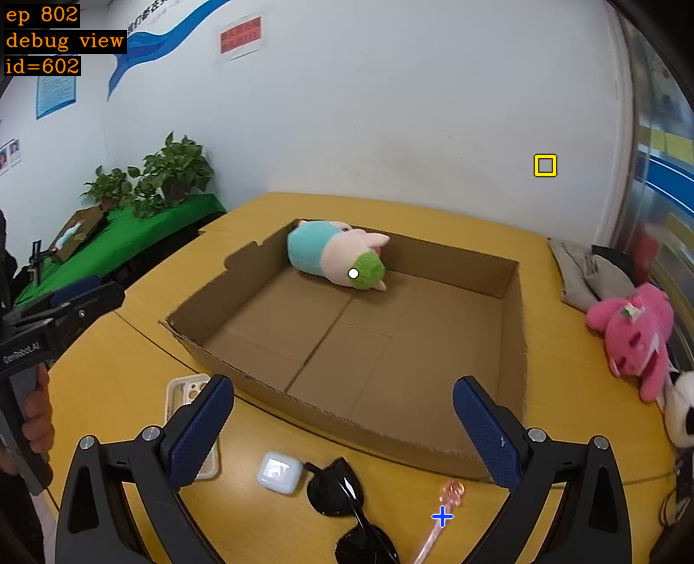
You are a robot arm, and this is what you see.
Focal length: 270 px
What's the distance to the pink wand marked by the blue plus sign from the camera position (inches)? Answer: 7.2 inches
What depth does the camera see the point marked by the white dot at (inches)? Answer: 15.6 inches
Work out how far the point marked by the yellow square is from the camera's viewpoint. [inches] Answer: 22.3 inches
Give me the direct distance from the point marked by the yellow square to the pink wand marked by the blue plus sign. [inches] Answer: 35.5 inches
